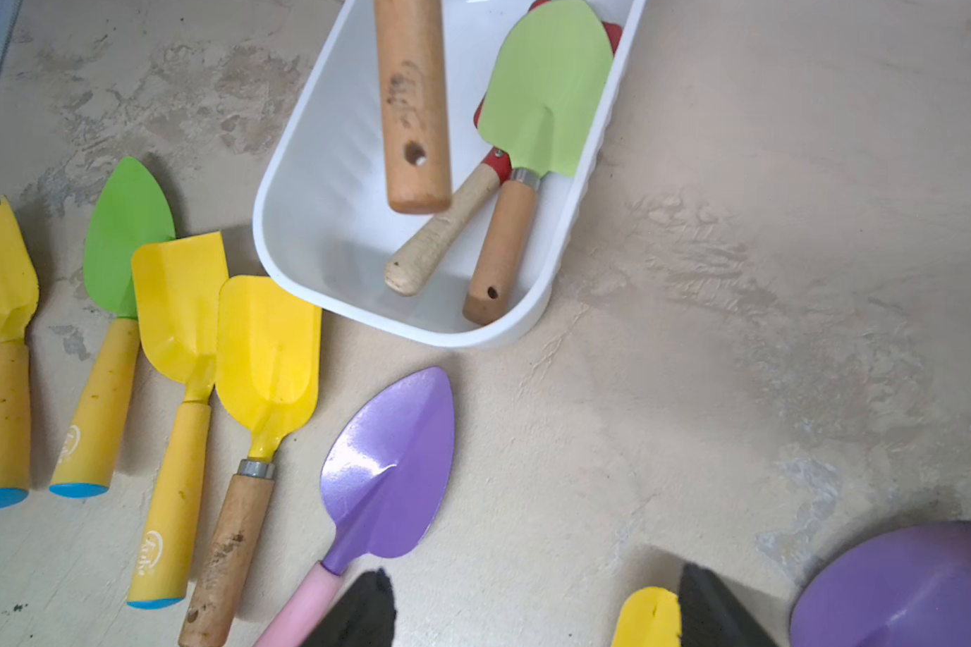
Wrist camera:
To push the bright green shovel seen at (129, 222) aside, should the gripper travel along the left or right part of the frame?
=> Left.
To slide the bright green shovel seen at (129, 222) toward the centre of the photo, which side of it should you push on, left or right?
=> Left.
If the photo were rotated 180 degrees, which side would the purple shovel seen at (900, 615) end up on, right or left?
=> Left.
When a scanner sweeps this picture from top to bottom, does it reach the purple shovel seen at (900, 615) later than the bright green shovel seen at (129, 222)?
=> Yes.
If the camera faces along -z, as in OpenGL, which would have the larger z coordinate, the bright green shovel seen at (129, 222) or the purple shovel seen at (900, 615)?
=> The purple shovel.
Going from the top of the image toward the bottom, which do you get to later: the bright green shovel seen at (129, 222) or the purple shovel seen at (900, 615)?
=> The purple shovel.
